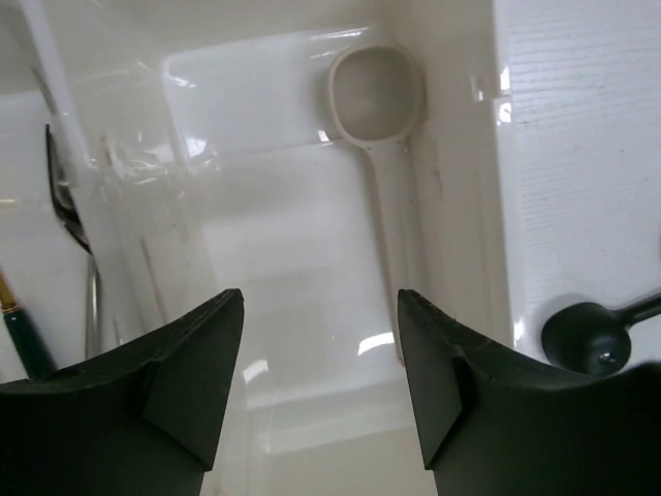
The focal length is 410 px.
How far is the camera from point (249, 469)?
0.771ft

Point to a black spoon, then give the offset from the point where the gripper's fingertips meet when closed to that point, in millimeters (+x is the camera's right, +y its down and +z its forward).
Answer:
(586, 334), offset (155, 31, 87)

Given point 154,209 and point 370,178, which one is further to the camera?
point 370,178

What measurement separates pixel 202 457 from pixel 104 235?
3.01 inches

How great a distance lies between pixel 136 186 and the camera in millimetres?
153

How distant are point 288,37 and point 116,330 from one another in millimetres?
187

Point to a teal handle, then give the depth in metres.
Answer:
(26, 336), 0.222 metres

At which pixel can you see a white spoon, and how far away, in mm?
(377, 114), 213 mm

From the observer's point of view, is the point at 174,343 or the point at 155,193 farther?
the point at 155,193

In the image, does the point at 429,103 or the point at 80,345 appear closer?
the point at 429,103

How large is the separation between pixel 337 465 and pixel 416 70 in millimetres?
222

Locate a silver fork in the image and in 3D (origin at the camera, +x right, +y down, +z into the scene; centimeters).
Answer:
(67, 212), at (-14.1, -2.2, 21.3)

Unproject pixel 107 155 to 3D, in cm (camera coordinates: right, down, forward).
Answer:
(-7.6, -3.3, 13.5)

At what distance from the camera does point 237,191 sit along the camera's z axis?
0.218 metres

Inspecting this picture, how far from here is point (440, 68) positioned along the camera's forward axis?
0.545 ft

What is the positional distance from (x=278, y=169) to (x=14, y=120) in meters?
0.136

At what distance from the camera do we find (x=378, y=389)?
0.251 metres

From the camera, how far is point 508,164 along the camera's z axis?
137 millimetres

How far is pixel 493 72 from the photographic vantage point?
0.431 feet

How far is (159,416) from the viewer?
7.9cm

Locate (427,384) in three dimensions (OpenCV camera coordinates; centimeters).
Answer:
(2.3, 3.3, 10.0)
